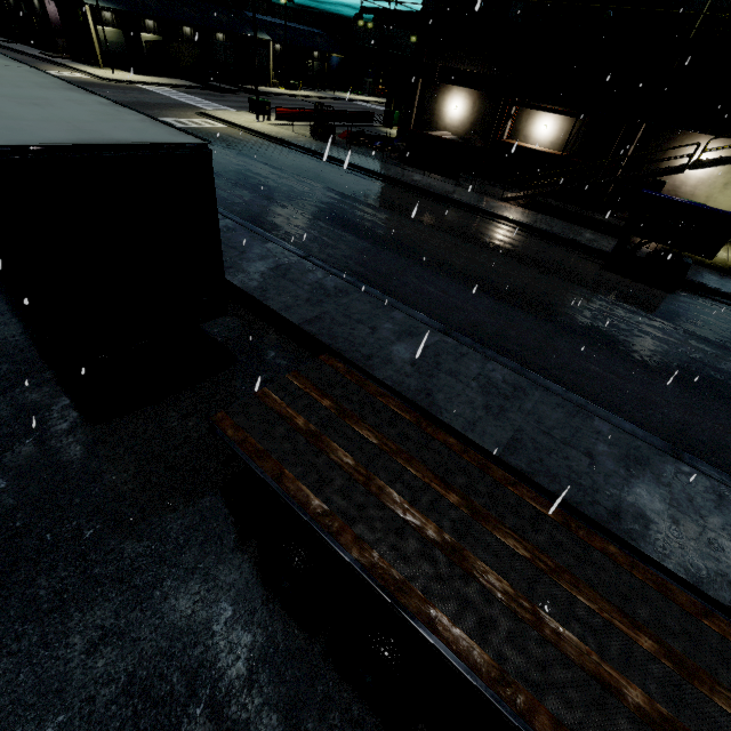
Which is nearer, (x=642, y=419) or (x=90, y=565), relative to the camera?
(x=90, y=565)

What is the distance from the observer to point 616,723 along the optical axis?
2816 millimetres

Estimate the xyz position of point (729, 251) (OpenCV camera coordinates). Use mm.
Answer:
(19206, -6000, 19297)

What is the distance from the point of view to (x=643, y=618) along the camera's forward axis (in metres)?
3.44

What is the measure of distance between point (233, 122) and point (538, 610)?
109ft

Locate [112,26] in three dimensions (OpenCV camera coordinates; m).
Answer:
(-30.63, -41.00, 44.25)

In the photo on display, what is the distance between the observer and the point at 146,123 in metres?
5.66

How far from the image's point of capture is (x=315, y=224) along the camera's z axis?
46.3 ft

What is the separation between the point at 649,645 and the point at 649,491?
11.8ft

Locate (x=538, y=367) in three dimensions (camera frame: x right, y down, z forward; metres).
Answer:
(4.19, 0.04, 8.86)

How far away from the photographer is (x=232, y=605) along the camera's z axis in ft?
14.5

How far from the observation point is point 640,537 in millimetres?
5391

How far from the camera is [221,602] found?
442 centimetres

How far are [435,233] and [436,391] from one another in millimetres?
10190

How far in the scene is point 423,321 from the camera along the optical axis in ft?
30.1

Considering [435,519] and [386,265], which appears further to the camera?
[386,265]

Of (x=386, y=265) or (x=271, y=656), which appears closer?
(x=271, y=656)

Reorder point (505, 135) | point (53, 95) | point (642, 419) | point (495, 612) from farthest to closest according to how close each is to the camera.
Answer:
point (505, 135) > point (642, 419) > point (53, 95) > point (495, 612)

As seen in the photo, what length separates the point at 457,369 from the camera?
25.9ft

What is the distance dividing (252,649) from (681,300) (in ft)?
55.4

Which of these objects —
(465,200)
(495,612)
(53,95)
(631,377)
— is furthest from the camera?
(465,200)

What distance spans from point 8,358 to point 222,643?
6715 mm

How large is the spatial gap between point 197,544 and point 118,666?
1.35 meters
